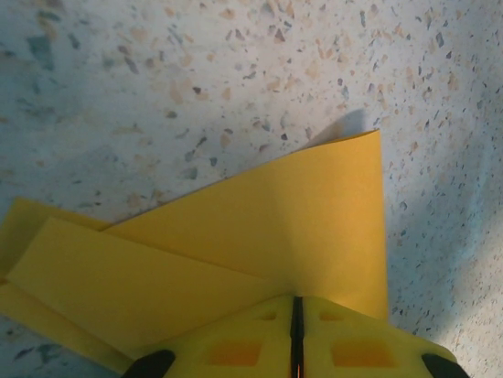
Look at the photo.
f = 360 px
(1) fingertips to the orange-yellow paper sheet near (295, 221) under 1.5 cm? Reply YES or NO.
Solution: NO.
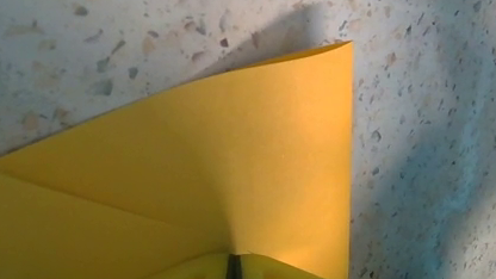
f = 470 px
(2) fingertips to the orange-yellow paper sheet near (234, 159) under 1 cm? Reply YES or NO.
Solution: NO.
